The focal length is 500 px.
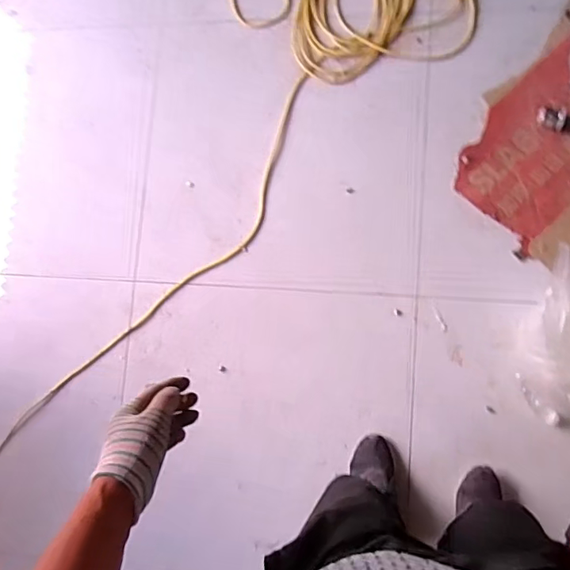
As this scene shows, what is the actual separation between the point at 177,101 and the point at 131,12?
0.319 metres

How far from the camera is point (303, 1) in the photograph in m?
1.423

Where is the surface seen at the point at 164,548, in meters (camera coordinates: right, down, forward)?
(-0.289, 0.633, 1.190)

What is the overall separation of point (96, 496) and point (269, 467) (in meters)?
0.893

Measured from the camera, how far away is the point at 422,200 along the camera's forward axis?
131.1 cm

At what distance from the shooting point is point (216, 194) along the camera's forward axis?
1.390 m

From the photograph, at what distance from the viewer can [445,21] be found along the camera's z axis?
4.409 ft

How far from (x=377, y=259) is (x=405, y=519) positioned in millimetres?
649

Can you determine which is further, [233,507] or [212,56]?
[212,56]

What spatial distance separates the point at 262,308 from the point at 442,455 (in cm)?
58.5

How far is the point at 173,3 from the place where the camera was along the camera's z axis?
1481 millimetres

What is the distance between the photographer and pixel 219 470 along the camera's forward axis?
1.266 metres

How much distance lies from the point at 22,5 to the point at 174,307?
109.7 centimetres

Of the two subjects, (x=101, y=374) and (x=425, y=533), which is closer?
(x=425, y=533)

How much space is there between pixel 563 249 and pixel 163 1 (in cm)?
128.0

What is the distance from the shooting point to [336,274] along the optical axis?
1.340 m

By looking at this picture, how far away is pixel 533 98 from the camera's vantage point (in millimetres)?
1283

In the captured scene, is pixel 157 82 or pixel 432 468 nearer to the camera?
pixel 432 468

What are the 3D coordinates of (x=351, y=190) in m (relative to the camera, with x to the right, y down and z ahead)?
(0.179, -0.252, 1.352)

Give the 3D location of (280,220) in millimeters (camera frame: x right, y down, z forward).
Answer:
(-13, -173, 1370)

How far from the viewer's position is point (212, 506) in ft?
4.072
